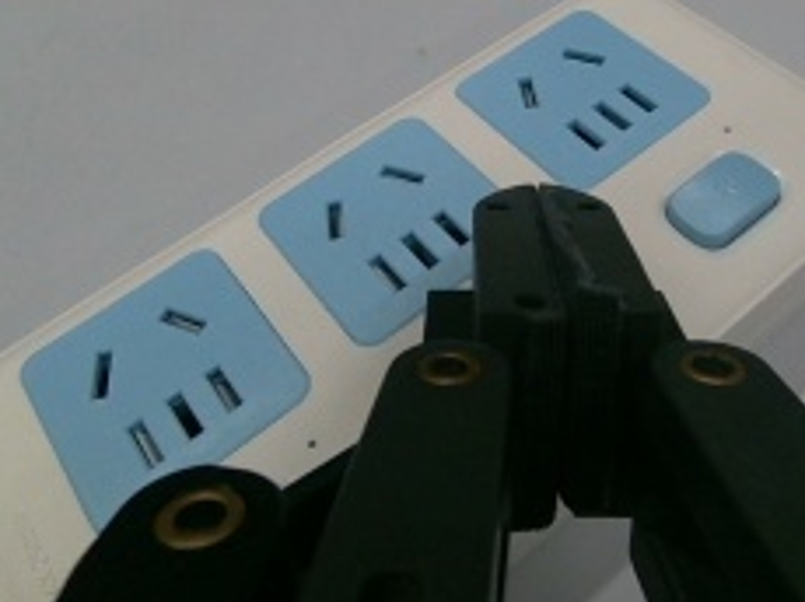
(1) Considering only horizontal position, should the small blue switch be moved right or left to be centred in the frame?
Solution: Left.
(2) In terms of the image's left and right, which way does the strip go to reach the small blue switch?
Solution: Right.
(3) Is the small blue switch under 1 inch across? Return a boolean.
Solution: True
